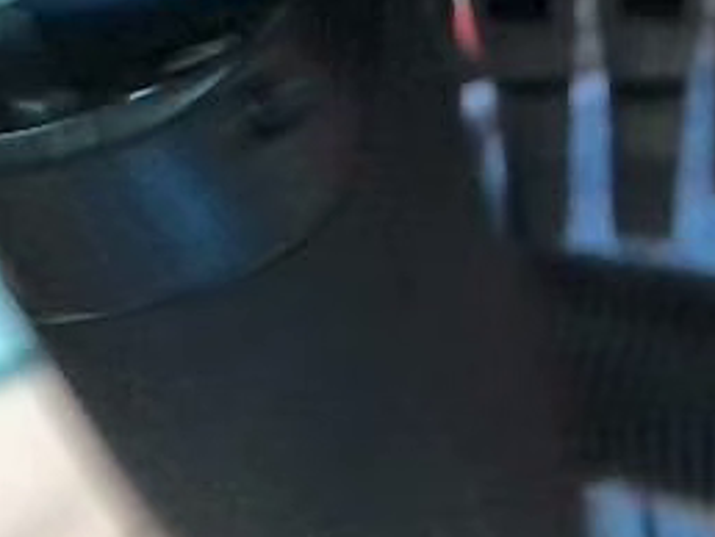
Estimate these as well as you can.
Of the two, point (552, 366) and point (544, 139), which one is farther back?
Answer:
point (544, 139)
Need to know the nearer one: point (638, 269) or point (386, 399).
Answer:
point (386, 399)
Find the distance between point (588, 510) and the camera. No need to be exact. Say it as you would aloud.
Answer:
eighty millimetres
